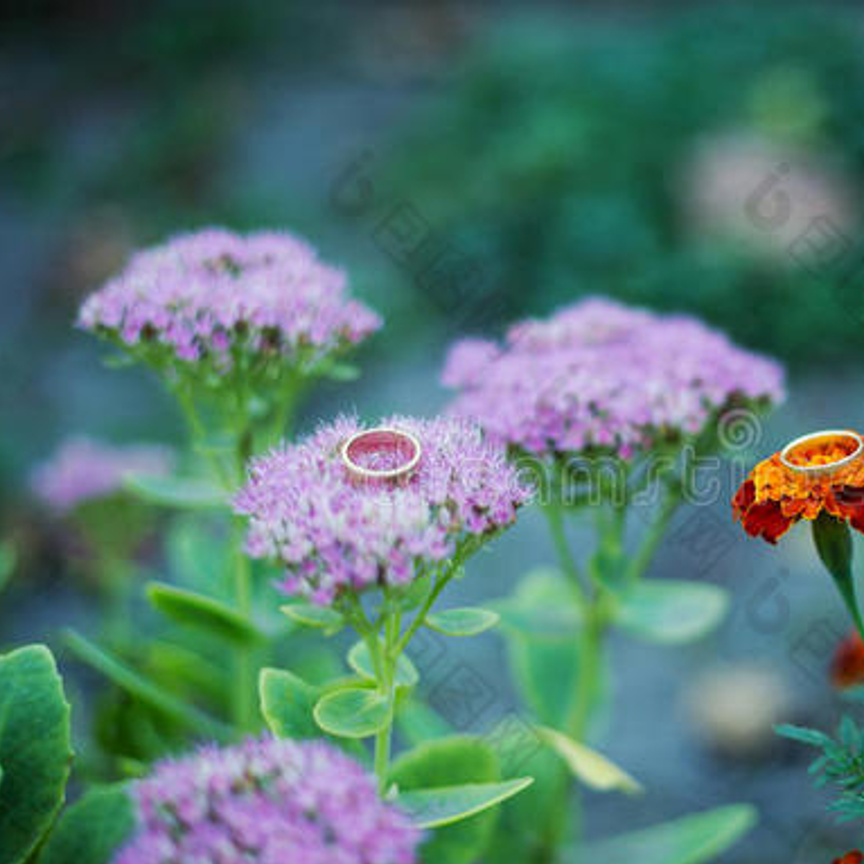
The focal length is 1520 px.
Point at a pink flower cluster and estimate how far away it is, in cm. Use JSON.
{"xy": [605, 380], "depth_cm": 42.0}
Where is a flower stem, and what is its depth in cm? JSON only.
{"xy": [844, 583], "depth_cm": 36.8}
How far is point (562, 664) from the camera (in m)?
0.517
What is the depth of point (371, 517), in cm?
33.9
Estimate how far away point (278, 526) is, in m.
0.341
